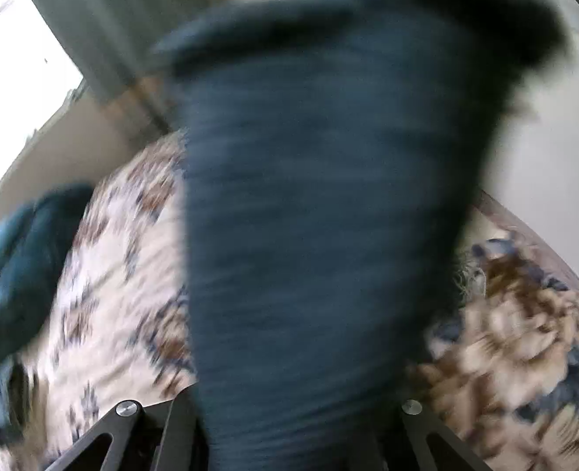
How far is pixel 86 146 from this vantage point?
3.610 ft

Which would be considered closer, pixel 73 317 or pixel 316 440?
pixel 316 440

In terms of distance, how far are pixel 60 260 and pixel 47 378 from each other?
0.497m

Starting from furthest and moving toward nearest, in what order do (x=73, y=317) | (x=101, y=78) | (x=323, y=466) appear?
(x=101, y=78) → (x=73, y=317) → (x=323, y=466)

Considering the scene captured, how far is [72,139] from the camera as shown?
1037mm

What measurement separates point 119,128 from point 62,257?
693 mm

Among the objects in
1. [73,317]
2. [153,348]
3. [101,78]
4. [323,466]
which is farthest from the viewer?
[101,78]

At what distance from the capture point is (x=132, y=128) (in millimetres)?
1112

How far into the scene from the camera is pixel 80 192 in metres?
1.006

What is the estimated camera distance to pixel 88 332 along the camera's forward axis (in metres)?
0.453

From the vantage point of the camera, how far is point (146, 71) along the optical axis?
991 millimetres

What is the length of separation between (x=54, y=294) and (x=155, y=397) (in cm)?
72.2

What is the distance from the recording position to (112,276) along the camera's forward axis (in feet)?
1.796

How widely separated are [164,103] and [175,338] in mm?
1200

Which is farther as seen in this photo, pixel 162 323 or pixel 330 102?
pixel 162 323

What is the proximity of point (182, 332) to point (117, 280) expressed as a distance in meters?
0.286

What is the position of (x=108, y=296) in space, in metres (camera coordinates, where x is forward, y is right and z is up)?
(0.503, -0.406, -0.132)

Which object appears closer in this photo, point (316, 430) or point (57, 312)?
point (316, 430)

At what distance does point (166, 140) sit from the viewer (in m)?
0.912

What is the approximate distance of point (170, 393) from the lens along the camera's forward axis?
29.5 cm

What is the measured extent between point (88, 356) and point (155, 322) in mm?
211

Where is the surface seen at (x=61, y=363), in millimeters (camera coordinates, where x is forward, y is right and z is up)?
(418, -533, -291)

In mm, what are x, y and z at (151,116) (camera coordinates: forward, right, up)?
(1132, -658, 603)
